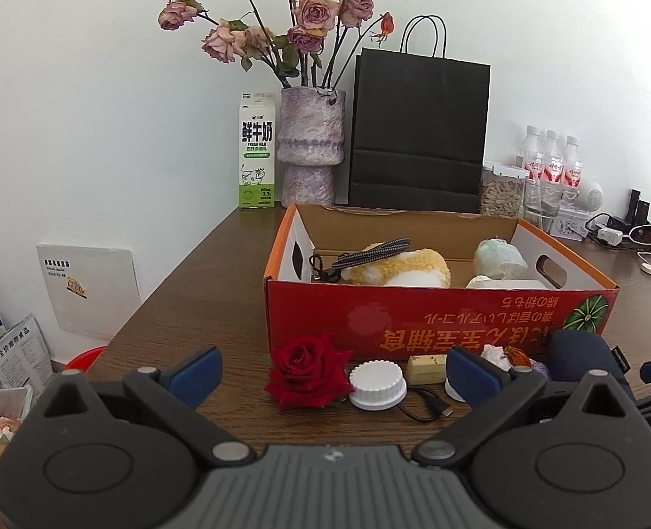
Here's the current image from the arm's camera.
1. Say how far point (385, 24) is from the table seen at (206, 286).
Approx. 45.9 cm.
2. What's the camera depth reading for the table seen at (206, 286)?
Approx. 38.2 cm.
3. I'd like the distance from the camera to point (329, 257).
Approx. 46.7 cm.
4. What distance is point (385, 24) from the camera at?
Approx. 44.5 cm.
5. What is the distance between the camera and point (195, 101)?
Approx. 70.0 cm.
6. Depth of point (193, 158) from the viewer?
Approx. 75.2 cm.
7. From this vantage point, how far off is point (245, 386)?
Approx. 24.4 cm.
